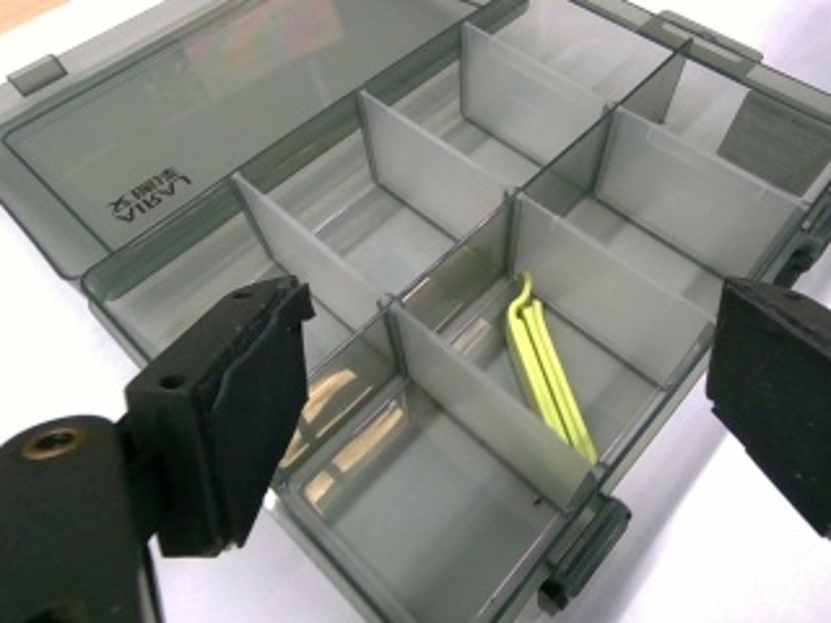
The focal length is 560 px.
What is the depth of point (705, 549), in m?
0.147
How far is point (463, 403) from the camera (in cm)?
14.9
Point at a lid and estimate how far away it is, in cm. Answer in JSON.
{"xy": [112, 131], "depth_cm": 22.7}
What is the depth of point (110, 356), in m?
0.177
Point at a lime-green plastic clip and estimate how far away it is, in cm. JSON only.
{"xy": [536, 362], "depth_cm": 16.2}
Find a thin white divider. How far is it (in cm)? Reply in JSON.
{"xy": [525, 102], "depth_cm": 20.0}
